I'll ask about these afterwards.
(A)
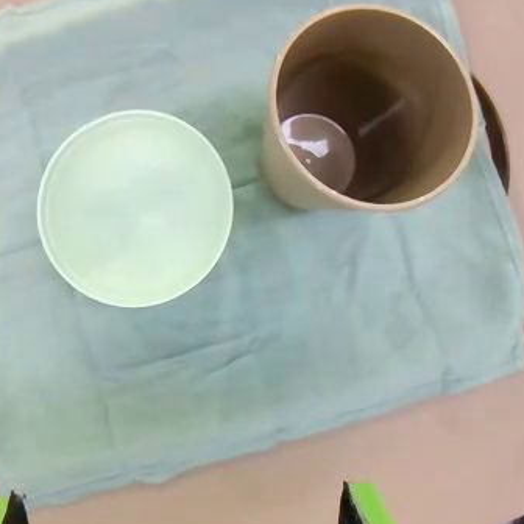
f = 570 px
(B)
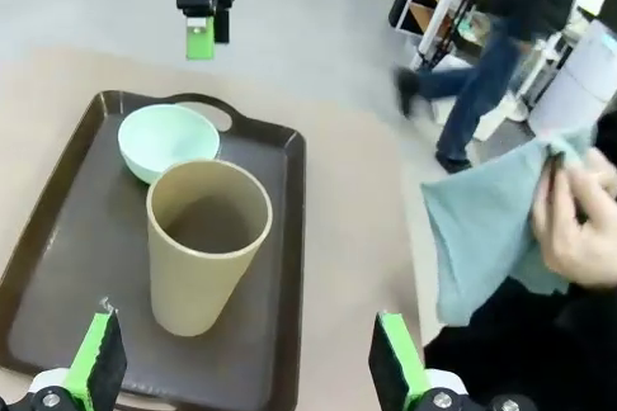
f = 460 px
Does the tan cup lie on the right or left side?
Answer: left
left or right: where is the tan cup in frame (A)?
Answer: right
